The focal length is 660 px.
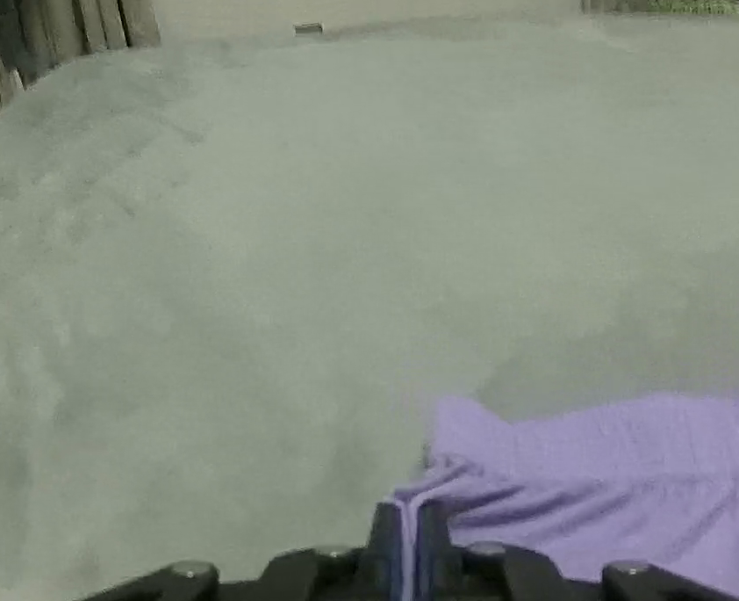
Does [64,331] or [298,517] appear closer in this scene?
[298,517]

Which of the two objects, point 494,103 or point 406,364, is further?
point 494,103

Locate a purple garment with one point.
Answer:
(701, 509)

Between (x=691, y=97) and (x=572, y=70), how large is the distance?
0.132 meters

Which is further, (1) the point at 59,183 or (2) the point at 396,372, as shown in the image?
(1) the point at 59,183

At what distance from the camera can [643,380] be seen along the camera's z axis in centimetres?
20.7

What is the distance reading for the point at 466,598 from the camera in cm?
9.3

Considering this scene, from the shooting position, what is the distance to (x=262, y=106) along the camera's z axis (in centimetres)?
58.3

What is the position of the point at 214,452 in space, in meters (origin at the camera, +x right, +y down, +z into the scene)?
(-0.050, 0.048, 0.201)

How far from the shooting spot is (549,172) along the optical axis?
0.375m

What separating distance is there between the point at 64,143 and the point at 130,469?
503 mm

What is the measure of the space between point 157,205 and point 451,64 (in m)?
0.395

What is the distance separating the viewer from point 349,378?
227 millimetres

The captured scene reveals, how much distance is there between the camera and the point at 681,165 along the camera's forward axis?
376 mm

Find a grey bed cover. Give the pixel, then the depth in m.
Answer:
[264, 252], 0.323 m

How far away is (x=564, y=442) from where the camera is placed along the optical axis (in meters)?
0.171

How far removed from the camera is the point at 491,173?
381 millimetres

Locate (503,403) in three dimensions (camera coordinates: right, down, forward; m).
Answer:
(0.043, 0.033, 0.206)

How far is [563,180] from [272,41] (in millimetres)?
721
